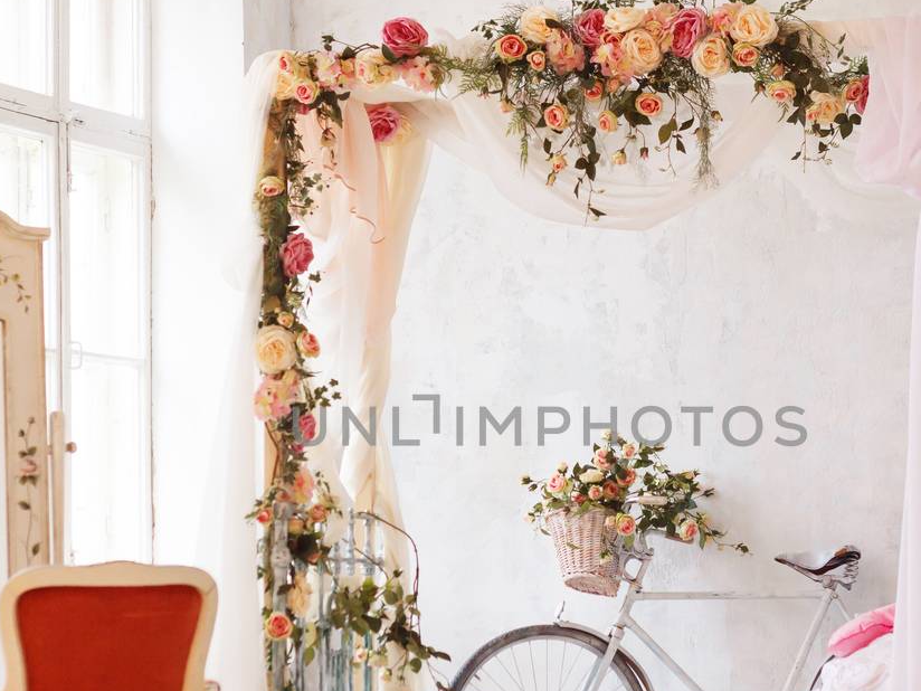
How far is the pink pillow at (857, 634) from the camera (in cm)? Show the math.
Edges: (826, 650), (895, 613)
True size: about 22.1 cm
Size in the image = sqrt((895 - 826)^2 + (650 - 613)^2) = 78 px
Focal length: about 1710 px
Distance from the camera = focal length * true size / size in the image = 1710 * 22.1 / 78 = 484.5 cm
